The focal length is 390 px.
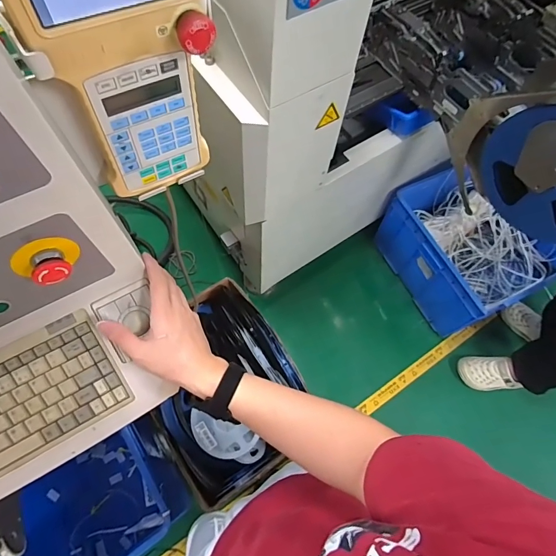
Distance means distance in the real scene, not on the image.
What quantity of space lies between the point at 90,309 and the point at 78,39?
0.299m

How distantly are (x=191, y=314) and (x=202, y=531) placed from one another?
24.43 inches

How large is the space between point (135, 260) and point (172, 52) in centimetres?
23.3

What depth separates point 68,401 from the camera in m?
0.466

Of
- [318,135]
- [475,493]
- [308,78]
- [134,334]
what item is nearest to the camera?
[475,493]

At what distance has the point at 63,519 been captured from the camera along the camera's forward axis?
4.158 feet

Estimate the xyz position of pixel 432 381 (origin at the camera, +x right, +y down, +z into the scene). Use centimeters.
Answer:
(57.3, 37.9, 147.1)

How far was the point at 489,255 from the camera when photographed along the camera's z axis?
61.94 inches

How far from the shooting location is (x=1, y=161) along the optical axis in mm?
273

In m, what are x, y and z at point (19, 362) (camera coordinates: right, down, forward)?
(-0.294, 0.095, 0.448)

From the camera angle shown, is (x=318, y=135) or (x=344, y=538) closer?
(x=344, y=538)

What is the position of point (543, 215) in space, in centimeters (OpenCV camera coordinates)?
(62.6, -14.8, 91.6)

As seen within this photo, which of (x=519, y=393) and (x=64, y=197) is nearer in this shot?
(x=64, y=197)

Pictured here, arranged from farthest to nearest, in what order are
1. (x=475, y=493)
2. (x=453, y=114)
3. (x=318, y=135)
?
(x=453, y=114)
(x=318, y=135)
(x=475, y=493)

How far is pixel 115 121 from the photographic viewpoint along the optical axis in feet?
1.113

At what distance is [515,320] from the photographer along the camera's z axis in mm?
1527

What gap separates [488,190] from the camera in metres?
1.006

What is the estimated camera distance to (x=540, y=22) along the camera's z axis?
1058 mm

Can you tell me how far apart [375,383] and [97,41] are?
144.2 centimetres

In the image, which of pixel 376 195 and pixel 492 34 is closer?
pixel 492 34

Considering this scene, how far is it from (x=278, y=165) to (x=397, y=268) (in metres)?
0.955

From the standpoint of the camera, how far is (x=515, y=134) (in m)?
0.873

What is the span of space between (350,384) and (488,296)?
659 mm
